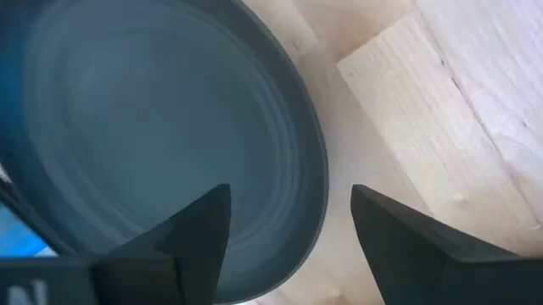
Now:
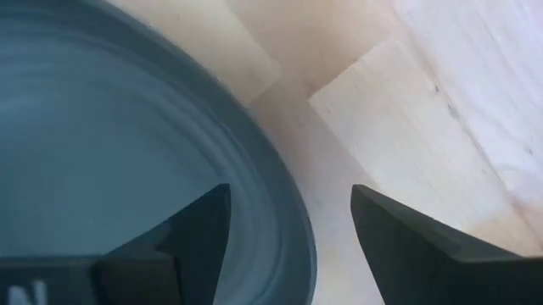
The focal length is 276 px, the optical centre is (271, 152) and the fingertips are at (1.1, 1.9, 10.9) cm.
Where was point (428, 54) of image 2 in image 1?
[437, 34]
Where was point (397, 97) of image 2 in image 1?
[409, 67]
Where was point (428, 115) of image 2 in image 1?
[434, 85]
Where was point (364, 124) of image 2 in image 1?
[380, 88]
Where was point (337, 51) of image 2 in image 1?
[362, 26]
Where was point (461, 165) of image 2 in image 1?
[462, 132]
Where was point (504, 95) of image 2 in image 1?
[501, 72]
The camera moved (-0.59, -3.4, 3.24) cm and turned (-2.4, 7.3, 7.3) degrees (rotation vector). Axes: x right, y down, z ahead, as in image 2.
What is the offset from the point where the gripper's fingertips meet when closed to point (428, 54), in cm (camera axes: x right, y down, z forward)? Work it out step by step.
Same point in image 1: (437, 34)
Lens distortion: small
Corrected for the turn = (437, 34) rotated by (2.4, -7.3, -7.3) degrees = (379, 11)
Parallax in x = 379 − 428 = -49 px
Pixels from centre = 379 − 271 = 108 px
Depth = (focal length × move right − pixels from centre × move ahead) / parallax = (276 × (-0.59) − 108 × 3.24) / (-49) = (-162.84 − 349.92) / (-49) = -512.76 / (-49) = 10.5 cm
Right of the camera = (x − centre x) × depth / focal length = (428 − 271) × 10.5 / 276 = 6.0 cm
Down from the camera = (y − centre y) × depth / focal length = (54 − 152) × 10.5 / 276 = -3.7 cm
From the fingertips = (right, down, depth) − fingertips = (6.0, -3.7, 10.5) − (1.1, 1.9, 10.9) = (4.9, -5.6, -0.4) cm
Between the fingers? no
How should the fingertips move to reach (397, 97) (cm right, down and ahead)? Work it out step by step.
Same point in image 1: (409, 67)
Lens distortion: small
Corrected for the turn = (409, 67) rotated by (2.4, -7.3, -7.3) degrees = (357, 45)
Parallax in y = 45 − 97 = -52 px
Pixels from centre = 45 − 152 = -107 px
Depth = (focal length × move down − pixels from centre × move ahead) / parallax = (276 × (-3.4) − (-107) × 3.24) / (-52) = (-938.4 − (-346.68)) / (-52) = -591.72 / (-52) = 11.4 cm
Right of the camera = (x − centre x) × depth / focal length = (397 − 271) × 11.4 / 276 = 5.2 cm
Down from the camera = (y − centre y) × depth / focal length = (97 − 152) × 11.4 / 276 = -2.3 cm
From the fingertips = (right, down, depth) − fingertips = (5.2, -2.3, 11.4) − (1.1, 1.9, 10.9) = (4.1, -4.2, 0.5) cm
Between the fingers? no
